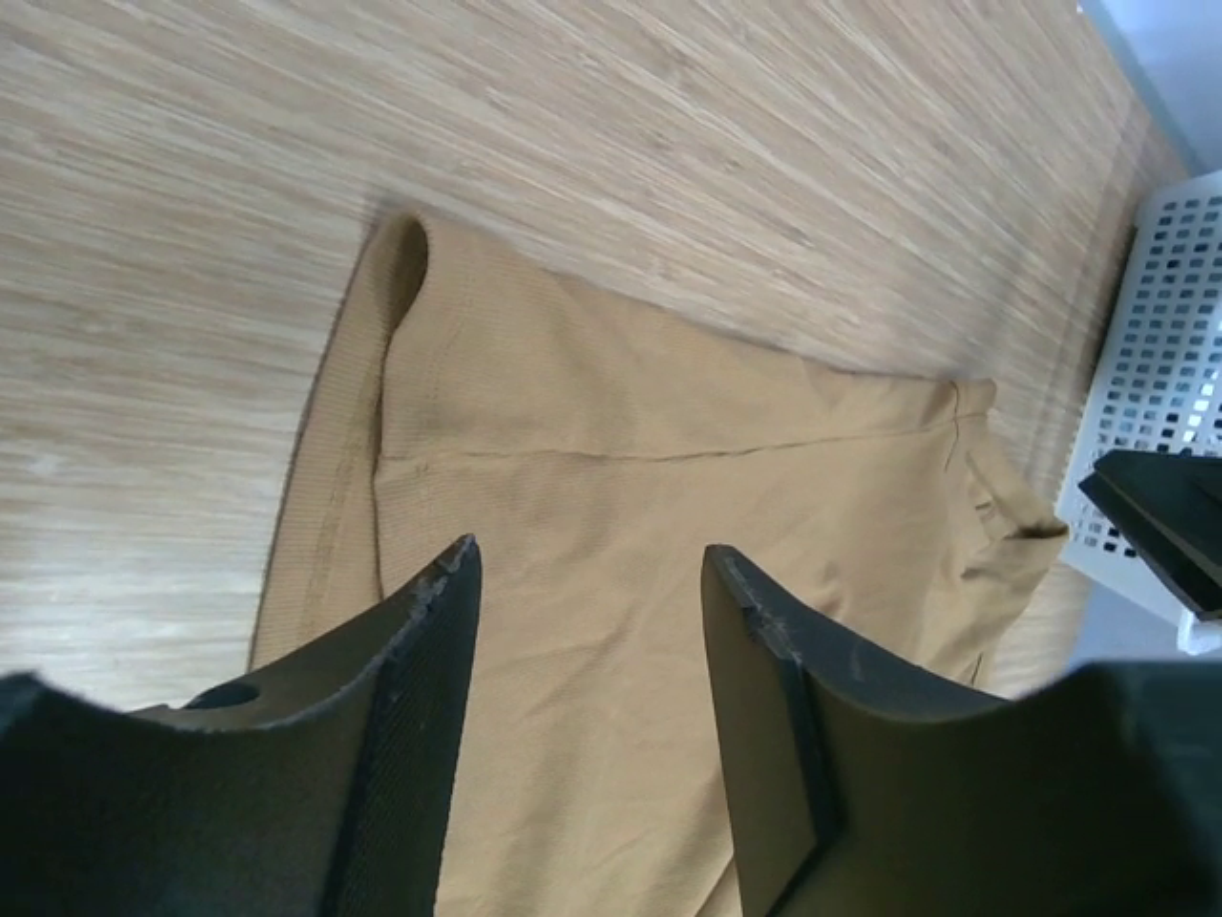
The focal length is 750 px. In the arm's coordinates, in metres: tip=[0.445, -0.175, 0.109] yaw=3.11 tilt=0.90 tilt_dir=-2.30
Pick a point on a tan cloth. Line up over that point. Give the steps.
Tan cloth: pixel (506, 402)
Going straight down, the gripper lands at: (395, 468)
Gap right in the picture ≈ 0.038 m
Gap up in the picture ≈ 0.016 m
Picture right, in the arm's axes = (cos(yaw), sin(yaw)) = (cos(3.11), sin(3.11)) = (-1.000, 0.032)
Picture up, in the arm's axes = (-sin(yaw), cos(yaw)) = (-0.032, -1.000)
Move = gap right * picture right + gap up * picture up = 0.038 * (-1.000, 0.032) + 0.016 * (-0.032, -1.000) = (-0.039, -0.015) m
Goal = tip + move = (0.445, -0.175) + (-0.039, -0.015) = (0.406, -0.190) m
Distance to move = sqrt((-0.039)^2 + (-0.015)^2) = 0.042 m
Lined up before moving (within 0.02 m)? 0.042 >= 0.02, so no
